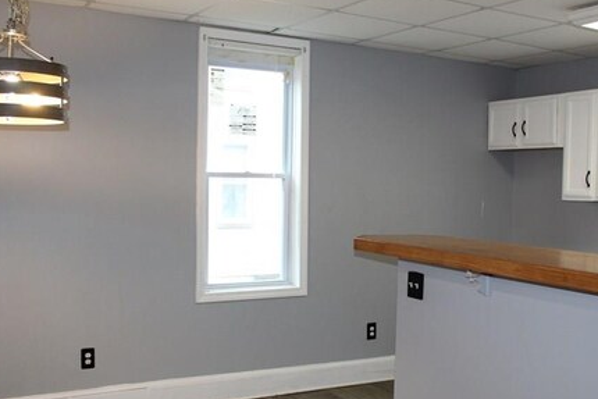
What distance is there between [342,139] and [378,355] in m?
1.65

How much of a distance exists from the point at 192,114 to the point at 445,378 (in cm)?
238

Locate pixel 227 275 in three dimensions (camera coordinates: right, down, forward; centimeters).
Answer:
(-49, 53, 480)

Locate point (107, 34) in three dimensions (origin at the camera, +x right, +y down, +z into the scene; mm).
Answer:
(-1135, -983, 4277)

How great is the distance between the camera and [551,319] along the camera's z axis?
8.43 feet

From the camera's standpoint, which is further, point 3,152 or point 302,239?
point 302,239

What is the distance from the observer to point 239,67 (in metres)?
4.78

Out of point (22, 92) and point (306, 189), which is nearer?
point (22, 92)

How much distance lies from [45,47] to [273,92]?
151cm

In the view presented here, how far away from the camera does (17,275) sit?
4.09 metres

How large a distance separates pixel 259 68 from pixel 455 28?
135 centimetres

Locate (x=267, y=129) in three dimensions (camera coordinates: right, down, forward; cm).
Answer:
(-22, -49, 493)

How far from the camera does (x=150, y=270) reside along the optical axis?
4.43m

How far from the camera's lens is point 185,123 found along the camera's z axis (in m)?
4.51

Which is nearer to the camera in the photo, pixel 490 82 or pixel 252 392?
pixel 252 392

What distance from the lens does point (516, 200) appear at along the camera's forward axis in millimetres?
5827

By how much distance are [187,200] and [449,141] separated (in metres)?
2.22

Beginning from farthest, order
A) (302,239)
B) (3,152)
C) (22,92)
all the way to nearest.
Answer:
1. (302,239)
2. (3,152)
3. (22,92)

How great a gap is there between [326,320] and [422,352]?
1779 millimetres

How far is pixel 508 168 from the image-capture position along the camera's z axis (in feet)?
19.2

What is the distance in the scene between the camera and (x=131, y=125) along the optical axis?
4354mm

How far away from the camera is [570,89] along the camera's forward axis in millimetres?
5363

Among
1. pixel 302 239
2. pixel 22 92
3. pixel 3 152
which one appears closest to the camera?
pixel 22 92
